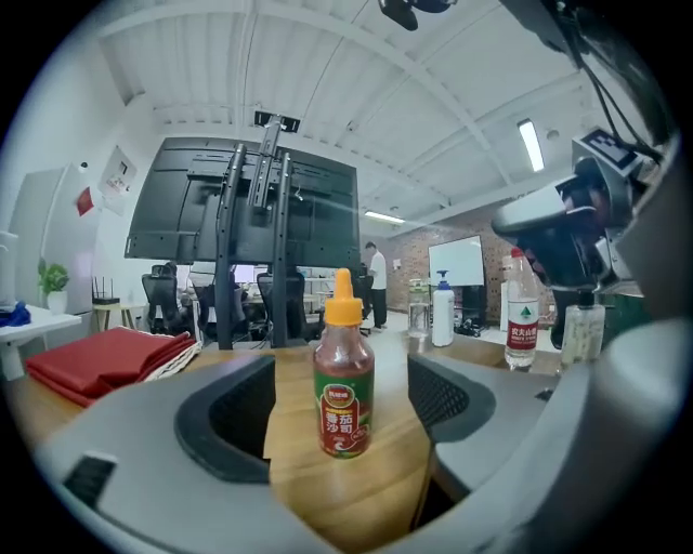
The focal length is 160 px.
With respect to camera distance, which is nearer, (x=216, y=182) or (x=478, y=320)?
(x=216, y=182)

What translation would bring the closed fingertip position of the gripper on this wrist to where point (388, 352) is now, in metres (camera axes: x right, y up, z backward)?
(0.109, -0.173, -0.322)

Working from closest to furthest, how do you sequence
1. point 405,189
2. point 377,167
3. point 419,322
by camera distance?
1. point 419,322
2. point 377,167
3. point 405,189

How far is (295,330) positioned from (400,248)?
546.2 cm

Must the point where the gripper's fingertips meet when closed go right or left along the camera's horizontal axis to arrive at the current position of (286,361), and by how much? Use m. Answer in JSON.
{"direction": "left", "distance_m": 0.162}

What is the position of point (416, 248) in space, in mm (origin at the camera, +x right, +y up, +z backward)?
(2442, 860, -5481)

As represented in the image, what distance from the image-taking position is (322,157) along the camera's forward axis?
1.059 meters

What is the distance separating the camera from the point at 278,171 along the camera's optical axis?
2.503ft

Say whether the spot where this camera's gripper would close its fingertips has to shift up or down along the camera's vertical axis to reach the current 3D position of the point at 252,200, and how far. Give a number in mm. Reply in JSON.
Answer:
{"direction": "up", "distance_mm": 409}

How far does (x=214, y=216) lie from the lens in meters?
0.670

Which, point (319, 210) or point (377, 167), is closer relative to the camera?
point (319, 210)

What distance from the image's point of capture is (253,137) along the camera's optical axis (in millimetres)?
1917

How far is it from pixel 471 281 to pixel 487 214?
75.95 inches

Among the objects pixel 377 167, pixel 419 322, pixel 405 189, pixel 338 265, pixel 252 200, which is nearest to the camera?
pixel 419 322

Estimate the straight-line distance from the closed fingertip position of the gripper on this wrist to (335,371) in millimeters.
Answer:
53

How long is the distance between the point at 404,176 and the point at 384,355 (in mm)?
4069

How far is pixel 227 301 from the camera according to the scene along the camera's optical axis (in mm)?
603

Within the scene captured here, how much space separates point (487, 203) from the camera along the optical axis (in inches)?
131.80

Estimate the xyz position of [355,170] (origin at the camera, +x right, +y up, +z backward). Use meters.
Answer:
(0.071, 0.827, -1.197)

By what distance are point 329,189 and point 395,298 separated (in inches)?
226.89

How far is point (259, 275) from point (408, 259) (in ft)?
17.000

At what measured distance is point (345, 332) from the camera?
0.490ft

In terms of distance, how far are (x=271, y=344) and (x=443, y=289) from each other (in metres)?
0.828

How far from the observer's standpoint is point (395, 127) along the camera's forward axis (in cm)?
208.6

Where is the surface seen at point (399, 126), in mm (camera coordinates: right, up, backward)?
(842, 2379, -2059)

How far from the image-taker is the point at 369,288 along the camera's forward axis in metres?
3.195

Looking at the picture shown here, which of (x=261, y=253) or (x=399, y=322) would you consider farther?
(x=399, y=322)
